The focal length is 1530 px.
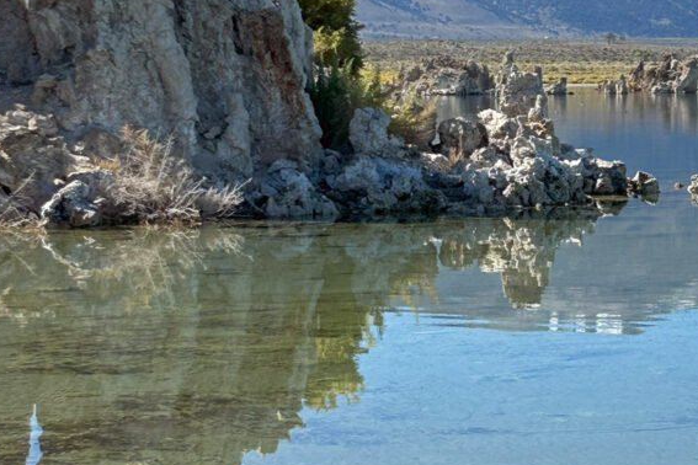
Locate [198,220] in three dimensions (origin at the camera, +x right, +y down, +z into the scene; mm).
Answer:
(-1763, -139, 18014)

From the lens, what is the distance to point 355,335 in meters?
11.7

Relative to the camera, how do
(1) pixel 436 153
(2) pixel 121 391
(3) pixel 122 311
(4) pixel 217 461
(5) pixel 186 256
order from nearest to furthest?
(4) pixel 217 461 → (2) pixel 121 391 → (3) pixel 122 311 → (5) pixel 186 256 → (1) pixel 436 153

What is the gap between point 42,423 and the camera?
29.0 feet

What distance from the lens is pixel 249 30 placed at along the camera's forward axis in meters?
20.1

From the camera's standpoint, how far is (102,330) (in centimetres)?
1171

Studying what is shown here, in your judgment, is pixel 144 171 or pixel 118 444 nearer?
pixel 118 444

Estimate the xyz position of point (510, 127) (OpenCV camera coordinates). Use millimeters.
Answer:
(2282, -1489, 21519)

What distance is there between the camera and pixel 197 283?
13.9m

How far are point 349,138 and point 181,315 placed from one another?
9085 mm

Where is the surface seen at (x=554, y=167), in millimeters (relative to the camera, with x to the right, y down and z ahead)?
(2782, -873, 20572)

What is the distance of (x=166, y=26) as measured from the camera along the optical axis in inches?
739

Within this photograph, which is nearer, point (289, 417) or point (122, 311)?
point (289, 417)

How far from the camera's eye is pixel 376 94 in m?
22.9

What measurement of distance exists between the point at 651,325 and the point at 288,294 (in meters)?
3.26

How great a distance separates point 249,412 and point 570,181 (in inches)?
476

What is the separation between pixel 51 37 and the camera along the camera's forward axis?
1904 cm

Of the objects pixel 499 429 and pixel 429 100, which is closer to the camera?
pixel 499 429

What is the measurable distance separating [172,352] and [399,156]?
33.6 feet

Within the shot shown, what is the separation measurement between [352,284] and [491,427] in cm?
541

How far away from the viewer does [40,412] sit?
9.11 metres

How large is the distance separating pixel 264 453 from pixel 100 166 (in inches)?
397

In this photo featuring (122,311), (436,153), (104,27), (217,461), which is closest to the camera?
(217,461)
